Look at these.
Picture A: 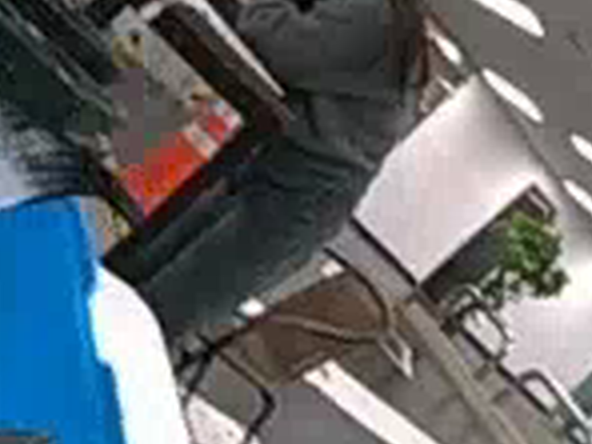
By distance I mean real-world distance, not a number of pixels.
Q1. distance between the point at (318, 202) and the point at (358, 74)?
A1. 28 cm

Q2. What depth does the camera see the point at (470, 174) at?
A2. 823 cm

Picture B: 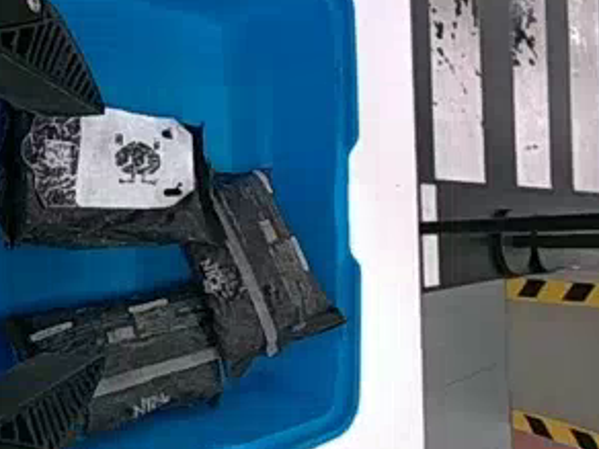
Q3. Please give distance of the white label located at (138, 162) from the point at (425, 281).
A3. 166 cm

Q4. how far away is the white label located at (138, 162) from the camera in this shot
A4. 25 cm

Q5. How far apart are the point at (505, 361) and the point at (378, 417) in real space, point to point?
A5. 198 cm

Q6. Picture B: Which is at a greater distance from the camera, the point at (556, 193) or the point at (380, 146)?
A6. the point at (556, 193)

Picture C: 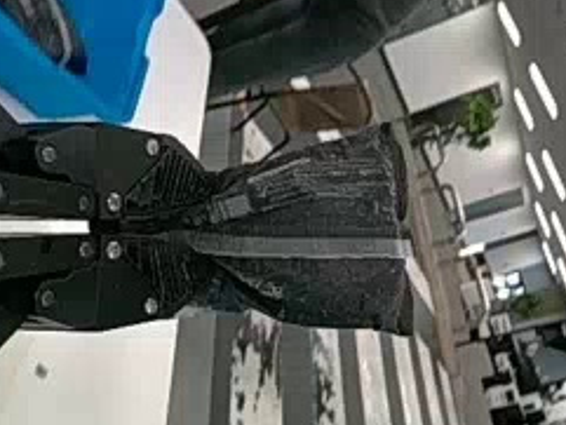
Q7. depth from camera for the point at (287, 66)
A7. 179 cm

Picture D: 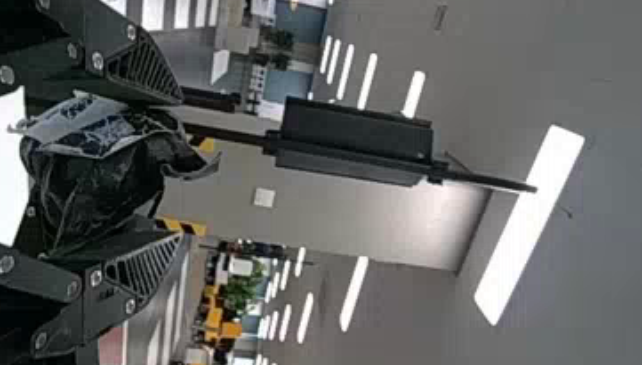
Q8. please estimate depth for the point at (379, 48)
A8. 611 cm

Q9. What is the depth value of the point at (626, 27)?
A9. 184 cm

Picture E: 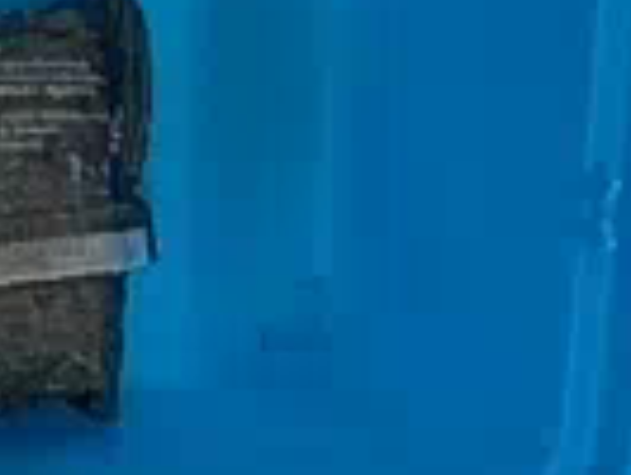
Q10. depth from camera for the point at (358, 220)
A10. 24 cm

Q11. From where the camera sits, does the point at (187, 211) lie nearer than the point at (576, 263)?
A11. nope

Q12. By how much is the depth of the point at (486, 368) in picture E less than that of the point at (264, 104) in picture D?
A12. 998 cm

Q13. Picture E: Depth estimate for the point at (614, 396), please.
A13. 21 cm

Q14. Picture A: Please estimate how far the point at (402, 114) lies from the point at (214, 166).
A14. 46 cm

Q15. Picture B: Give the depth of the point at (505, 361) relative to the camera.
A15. 216 cm

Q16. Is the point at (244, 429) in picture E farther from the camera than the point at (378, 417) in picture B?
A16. nope

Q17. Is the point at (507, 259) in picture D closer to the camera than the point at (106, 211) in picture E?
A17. nope

